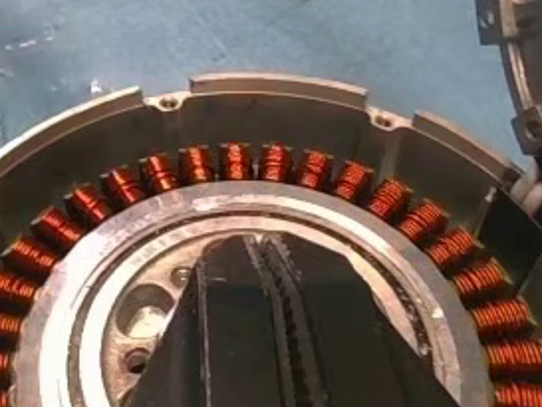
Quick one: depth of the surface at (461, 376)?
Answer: 11 cm
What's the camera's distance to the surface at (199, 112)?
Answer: 13 cm
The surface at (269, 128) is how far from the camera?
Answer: 13 cm
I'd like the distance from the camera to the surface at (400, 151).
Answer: 13 cm
